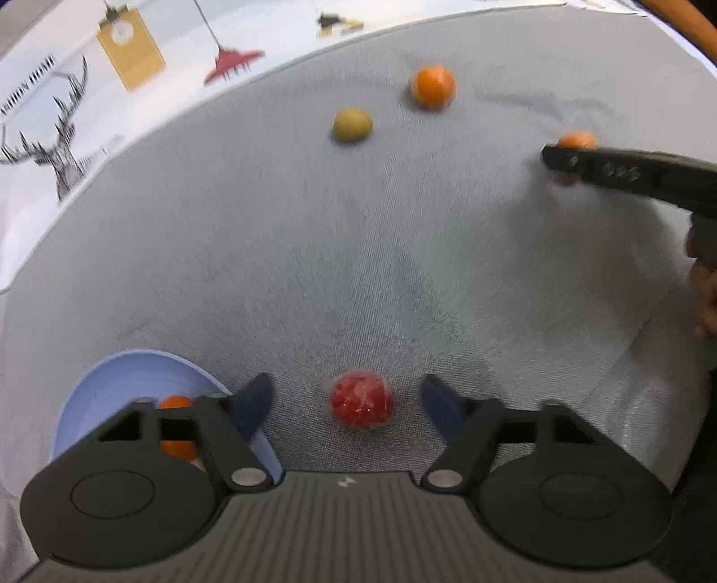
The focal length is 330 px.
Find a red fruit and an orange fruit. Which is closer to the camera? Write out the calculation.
Red fruit: pixel (362, 399), depth ≈ 14.5 cm
Orange fruit: pixel (434, 84), depth ≈ 21.8 cm
Compare the depths: 14.5 < 21.8
Answer: red fruit
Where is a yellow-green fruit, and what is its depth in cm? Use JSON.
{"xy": [352, 124], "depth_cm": 22.5}
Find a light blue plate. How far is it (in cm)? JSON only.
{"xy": [123, 377], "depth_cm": 17.3}
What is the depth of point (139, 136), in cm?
29.2
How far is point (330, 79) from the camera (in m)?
0.271
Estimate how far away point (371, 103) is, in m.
0.249
